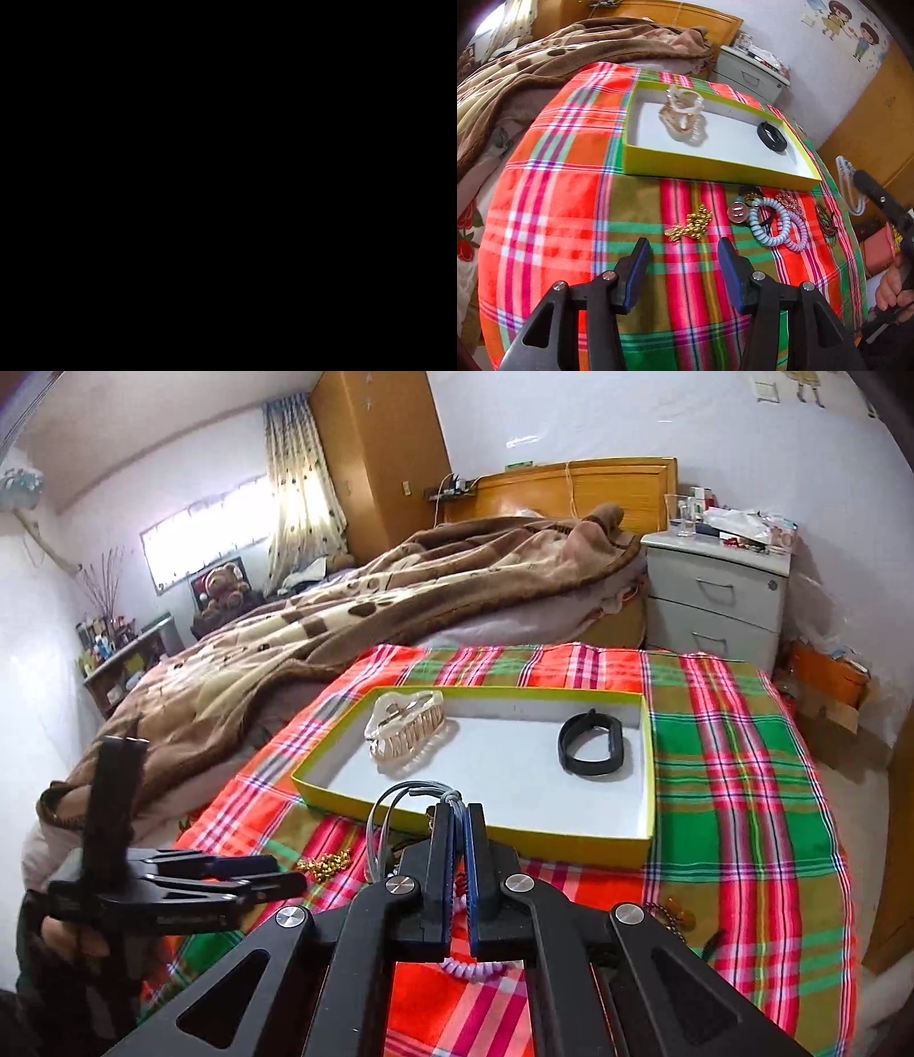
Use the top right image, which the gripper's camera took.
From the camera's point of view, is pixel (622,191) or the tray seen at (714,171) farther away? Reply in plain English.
The tray seen at (714,171) is more distant.
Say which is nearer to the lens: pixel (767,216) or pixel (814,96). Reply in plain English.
Should be pixel (767,216).
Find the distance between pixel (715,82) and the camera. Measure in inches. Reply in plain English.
Pixel (715,82) sits about 31.8 inches away.
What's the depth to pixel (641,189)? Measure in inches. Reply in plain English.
Roughly 5.8 inches from the viewpoint.
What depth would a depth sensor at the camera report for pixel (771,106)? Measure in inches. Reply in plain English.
It's roughly 16.0 inches from the lens.
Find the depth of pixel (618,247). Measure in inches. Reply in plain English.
Approximately 4.6 inches.
